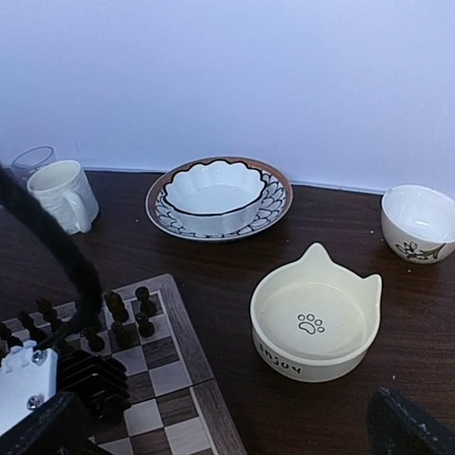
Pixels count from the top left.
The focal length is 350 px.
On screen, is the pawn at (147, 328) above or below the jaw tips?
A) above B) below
A) above
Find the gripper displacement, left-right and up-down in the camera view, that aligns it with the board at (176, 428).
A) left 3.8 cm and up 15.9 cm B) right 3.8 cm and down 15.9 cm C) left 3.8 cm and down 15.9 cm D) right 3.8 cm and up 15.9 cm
C) left 3.8 cm and down 15.9 cm
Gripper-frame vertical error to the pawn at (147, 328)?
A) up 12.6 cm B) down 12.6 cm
B) down 12.6 cm
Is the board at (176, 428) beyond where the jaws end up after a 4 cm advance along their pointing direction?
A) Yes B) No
A) Yes
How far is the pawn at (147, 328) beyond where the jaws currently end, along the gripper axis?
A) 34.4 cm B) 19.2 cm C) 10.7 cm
B) 19.2 cm
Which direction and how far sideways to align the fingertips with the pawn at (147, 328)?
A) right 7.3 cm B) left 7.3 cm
B) left 7.3 cm
